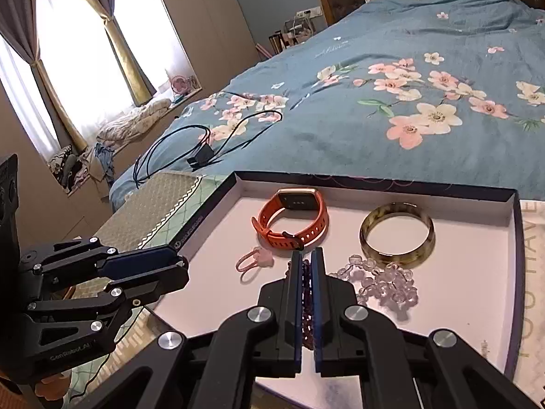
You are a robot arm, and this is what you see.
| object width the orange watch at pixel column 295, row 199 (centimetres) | 6.6 |
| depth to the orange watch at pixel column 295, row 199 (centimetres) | 27.6 |
